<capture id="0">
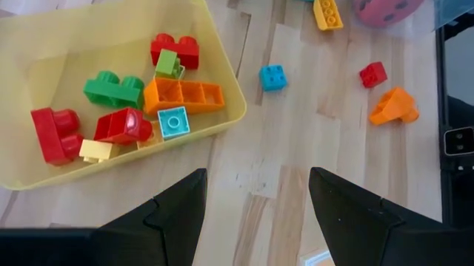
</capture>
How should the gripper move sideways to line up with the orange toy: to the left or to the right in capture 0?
right
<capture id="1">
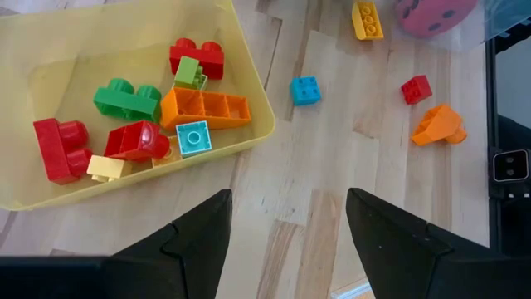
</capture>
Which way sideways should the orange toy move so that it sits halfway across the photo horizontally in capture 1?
left
